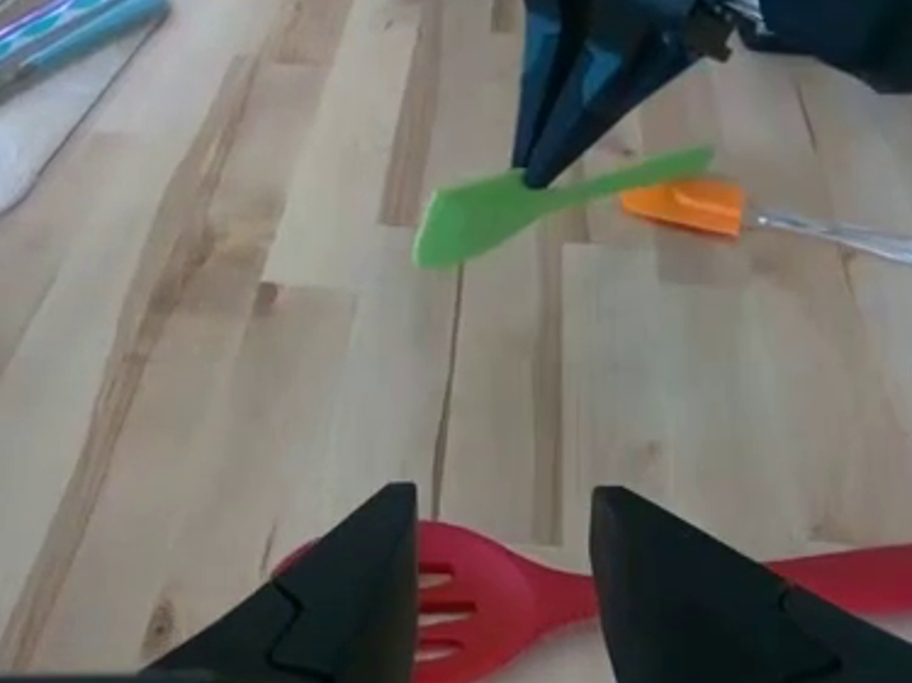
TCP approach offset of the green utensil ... 19.0 centimetres
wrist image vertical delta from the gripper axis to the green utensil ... Up: 1.6 centimetres
